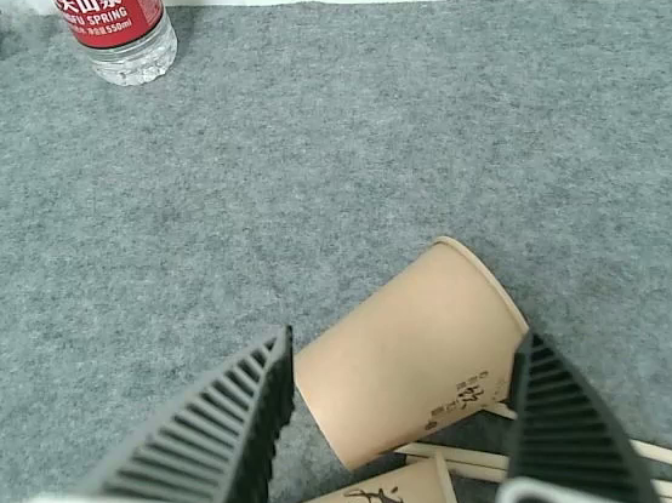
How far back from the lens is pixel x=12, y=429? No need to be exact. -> ~25 cm.
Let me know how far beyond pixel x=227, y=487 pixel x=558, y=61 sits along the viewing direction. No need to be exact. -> ~27 cm.
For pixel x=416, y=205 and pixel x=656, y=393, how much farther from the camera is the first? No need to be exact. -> ~6 cm.
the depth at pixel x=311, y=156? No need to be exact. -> ~32 cm.
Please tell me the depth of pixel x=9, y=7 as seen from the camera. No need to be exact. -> ~40 cm.
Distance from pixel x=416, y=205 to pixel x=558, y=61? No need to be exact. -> ~14 cm.
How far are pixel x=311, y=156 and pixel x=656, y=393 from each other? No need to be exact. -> ~21 cm.
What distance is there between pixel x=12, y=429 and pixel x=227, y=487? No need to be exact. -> ~22 cm.
